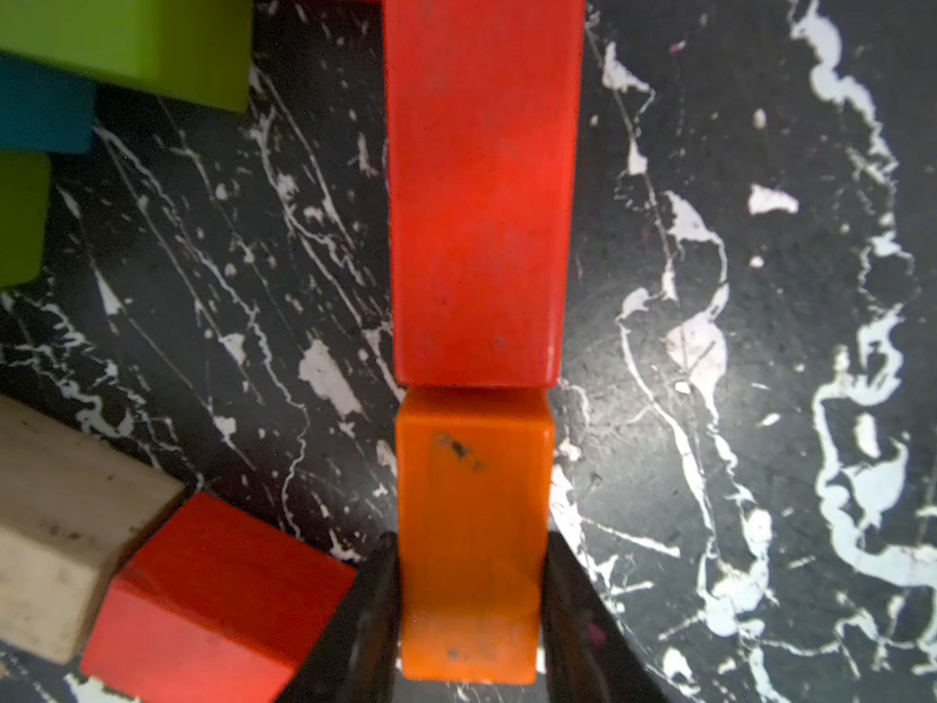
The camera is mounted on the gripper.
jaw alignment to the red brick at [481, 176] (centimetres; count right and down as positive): [0.1, -7.7]
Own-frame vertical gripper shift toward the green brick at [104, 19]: up
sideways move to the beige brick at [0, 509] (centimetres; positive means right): -10.2
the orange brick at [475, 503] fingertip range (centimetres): 2.5
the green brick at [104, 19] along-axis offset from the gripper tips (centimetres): 1.1
